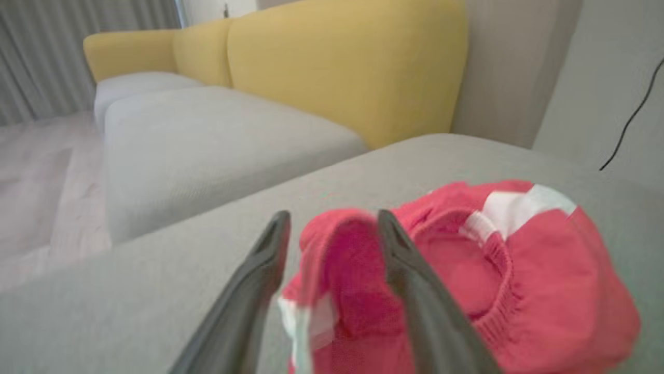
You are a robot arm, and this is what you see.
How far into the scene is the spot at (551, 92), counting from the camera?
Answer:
It's 77.8 centimetres away.
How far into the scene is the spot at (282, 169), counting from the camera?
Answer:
It's 52.0 centimetres away.
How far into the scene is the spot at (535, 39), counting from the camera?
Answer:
It's 61.2 centimetres away.
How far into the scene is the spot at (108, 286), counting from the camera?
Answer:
It's 20.4 centimetres away.
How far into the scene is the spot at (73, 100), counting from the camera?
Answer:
It's 244.0 centimetres away.
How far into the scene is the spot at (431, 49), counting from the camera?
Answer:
It's 59.8 centimetres away.
